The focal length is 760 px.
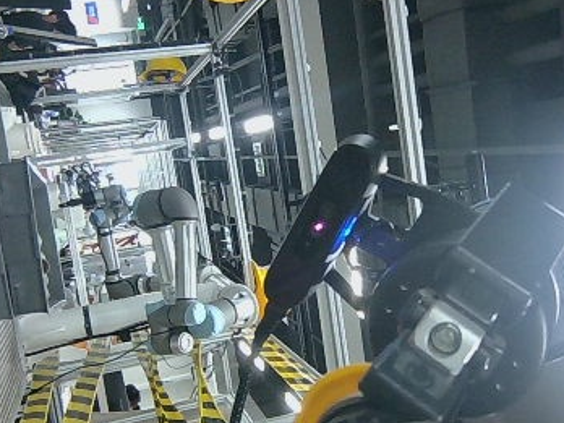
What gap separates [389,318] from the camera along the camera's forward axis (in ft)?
1.00

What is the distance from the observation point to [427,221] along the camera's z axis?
1.040 ft

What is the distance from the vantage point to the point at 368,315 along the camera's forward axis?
308mm

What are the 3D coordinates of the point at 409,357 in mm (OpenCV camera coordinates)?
(43, 50, 254)

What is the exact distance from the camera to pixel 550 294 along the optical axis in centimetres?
29.3

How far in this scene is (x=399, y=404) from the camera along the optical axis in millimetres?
246

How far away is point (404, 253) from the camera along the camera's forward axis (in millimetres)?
317

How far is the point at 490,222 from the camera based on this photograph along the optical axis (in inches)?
9.98

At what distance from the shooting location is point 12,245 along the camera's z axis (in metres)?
2.03

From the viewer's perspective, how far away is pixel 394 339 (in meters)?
0.28

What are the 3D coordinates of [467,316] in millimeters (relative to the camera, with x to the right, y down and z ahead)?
(63, 36, 252)
